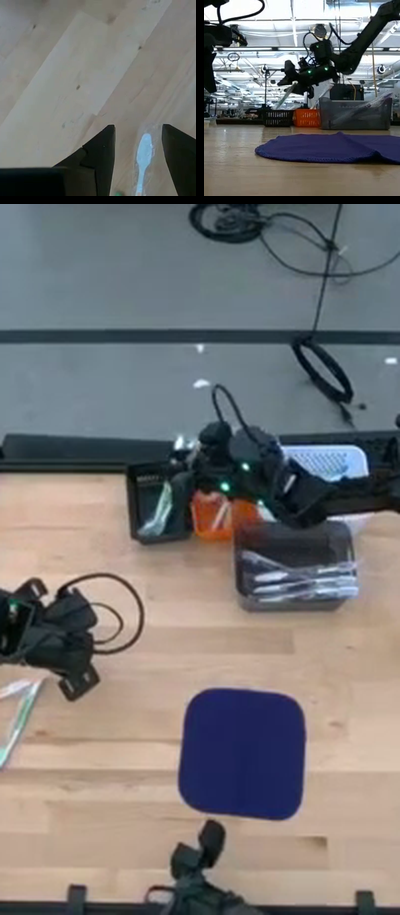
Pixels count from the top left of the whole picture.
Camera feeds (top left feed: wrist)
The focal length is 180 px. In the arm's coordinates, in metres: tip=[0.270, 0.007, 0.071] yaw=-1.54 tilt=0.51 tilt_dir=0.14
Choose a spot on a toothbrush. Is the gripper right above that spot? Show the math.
Toothbrush: pixel (142, 158)
Spot straight below the gripper: (135, 129)
Offset right in the image ~ 0.007 m
Offset up in the image ~ -0.031 m
Image right, in the arm's axes = (cos(yaw), sin(yaw)) = (cos(-1.54), sin(-1.54)) = (0.031, -1.000)
Image up, in the arm's axes = (-sin(yaw), cos(yaw)) = (1.000, 0.031)
Move = offset right * image right + offset up * image up = 0.007 * (0.031, -1.000) + (-0.031) * (1.000, 0.031) = (-0.031, -0.008) m
New position = tip + move = (0.270, 0.007) + (-0.031, -0.008) = (0.239, -0.001) m
Distance to move = sqrt((-0.031)**2 + (-0.008)**2) = 0.032 m
Lined up (within 0.02 m)? 0.032 >= 0.02, so no
